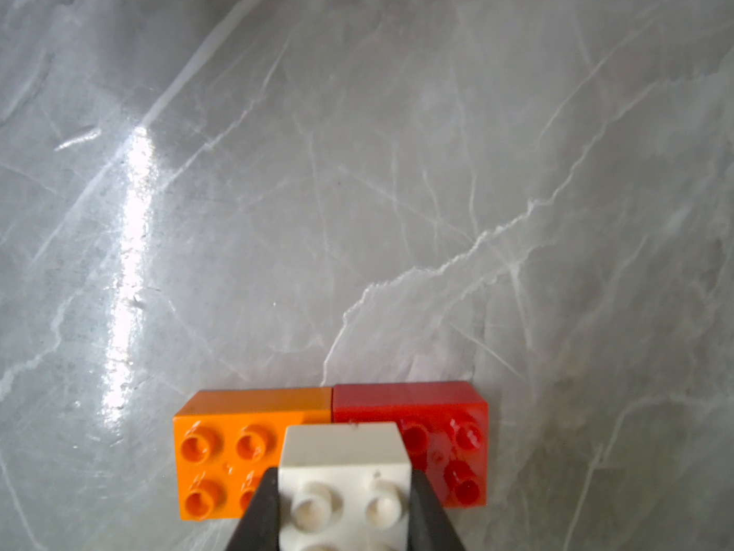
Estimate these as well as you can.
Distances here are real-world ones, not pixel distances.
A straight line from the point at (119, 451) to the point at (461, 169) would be 15.2cm long.
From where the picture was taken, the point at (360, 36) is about 11.7cm away.
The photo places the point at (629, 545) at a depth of 13.9cm.
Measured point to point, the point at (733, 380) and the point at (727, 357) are 0.9cm apart.
